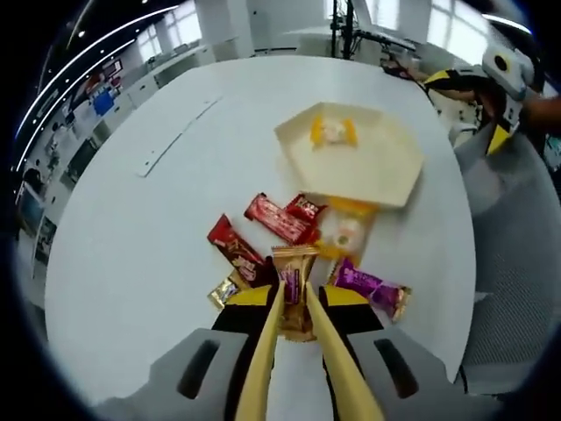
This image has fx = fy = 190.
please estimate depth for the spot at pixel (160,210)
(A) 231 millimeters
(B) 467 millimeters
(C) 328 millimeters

A

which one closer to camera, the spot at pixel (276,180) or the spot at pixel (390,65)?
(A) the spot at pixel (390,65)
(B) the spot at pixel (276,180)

B

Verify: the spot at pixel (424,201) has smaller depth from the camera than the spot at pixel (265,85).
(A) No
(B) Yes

B

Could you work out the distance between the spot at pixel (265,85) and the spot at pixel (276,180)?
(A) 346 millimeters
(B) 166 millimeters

A

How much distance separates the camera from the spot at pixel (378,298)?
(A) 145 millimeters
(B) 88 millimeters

A

